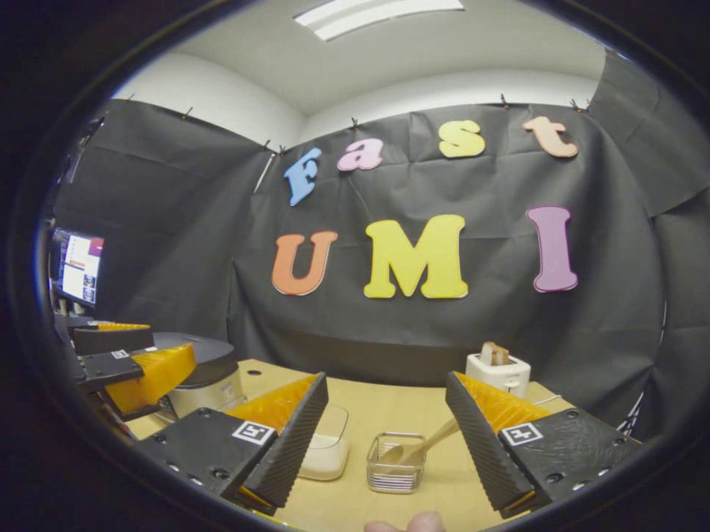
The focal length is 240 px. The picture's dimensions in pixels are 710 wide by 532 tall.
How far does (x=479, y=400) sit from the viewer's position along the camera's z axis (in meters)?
0.09

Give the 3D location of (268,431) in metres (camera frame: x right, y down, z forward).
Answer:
(-0.038, 0.072, 0.066)

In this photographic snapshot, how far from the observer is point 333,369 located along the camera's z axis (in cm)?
81.7

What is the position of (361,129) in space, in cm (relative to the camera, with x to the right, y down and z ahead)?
(0.1, -86.0, 111.5)

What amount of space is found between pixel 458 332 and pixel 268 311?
0.79m

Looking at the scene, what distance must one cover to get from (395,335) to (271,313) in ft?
1.85

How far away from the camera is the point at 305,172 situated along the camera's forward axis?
1.21m

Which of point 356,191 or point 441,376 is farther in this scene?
point 356,191

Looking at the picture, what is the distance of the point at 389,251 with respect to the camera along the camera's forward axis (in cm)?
81.3

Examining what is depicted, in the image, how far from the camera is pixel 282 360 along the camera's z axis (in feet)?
3.05

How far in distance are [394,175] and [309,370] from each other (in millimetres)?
967

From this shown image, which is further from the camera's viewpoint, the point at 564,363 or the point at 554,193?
the point at 554,193

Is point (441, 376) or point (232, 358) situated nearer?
point (232, 358)

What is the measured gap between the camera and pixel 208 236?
108.9 centimetres

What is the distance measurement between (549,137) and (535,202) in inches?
16.39

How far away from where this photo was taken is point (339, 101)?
6.576 ft

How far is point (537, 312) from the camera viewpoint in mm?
521
